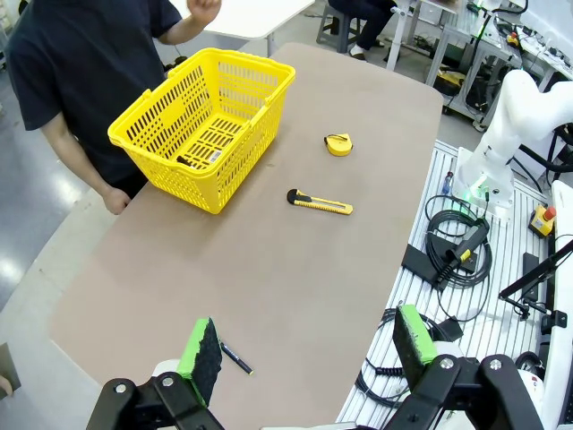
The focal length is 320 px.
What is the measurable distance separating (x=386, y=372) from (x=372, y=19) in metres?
2.545

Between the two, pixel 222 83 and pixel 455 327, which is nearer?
pixel 455 327

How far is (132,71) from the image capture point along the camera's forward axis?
0.703 m

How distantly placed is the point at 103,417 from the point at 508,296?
824 millimetres

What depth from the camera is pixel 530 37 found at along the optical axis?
64.54 inches

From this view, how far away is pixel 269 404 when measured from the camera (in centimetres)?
49.2

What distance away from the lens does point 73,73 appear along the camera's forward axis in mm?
574

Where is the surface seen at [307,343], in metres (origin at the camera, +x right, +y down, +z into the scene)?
(0.040, 0.223, 0.551)

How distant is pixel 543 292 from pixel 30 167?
298.3cm

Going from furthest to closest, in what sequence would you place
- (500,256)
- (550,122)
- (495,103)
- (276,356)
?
(495,103) > (500,256) > (550,122) > (276,356)

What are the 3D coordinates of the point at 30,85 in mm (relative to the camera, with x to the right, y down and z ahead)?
(-567, -296, 518)

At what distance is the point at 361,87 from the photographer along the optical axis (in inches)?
37.05

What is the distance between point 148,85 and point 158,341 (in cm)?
64.3

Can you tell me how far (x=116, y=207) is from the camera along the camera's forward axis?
84.3cm

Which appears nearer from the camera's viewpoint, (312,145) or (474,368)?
(474,368)

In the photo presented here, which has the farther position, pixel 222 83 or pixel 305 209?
pixel 222 83

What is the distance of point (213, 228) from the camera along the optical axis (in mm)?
666

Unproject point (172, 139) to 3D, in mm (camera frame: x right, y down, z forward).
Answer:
(-268, -188, 725)

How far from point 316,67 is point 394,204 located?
21.92 inches

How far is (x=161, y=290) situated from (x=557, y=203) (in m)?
1.200

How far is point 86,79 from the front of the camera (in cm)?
60.8

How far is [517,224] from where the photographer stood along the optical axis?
863 mm

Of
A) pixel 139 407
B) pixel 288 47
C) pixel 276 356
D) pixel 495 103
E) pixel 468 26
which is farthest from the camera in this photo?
pixel 495 103
